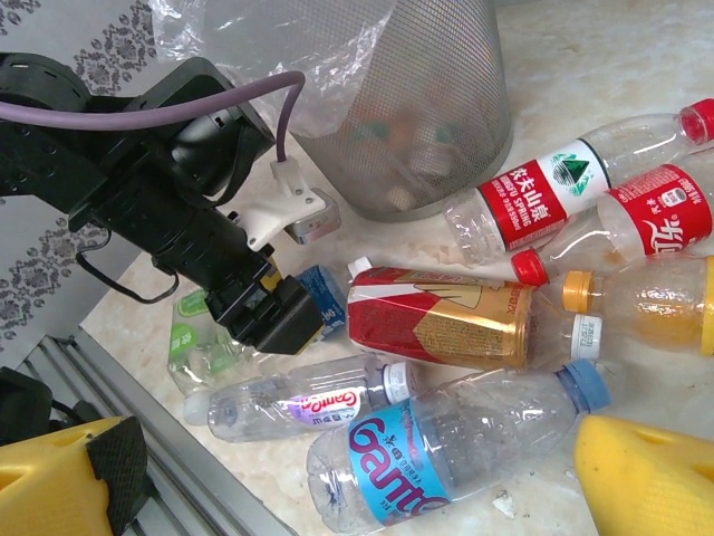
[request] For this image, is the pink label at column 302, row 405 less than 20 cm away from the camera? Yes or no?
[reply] No.
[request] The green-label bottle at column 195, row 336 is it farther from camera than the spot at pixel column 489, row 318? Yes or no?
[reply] Yes.
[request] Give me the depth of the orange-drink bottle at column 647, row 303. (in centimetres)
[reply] 27.0
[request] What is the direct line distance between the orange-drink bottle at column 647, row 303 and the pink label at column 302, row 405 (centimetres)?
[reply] 24.9
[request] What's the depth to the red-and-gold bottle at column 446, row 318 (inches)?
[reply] 12.2
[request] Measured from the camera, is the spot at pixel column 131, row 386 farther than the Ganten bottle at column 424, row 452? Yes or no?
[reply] Yes.
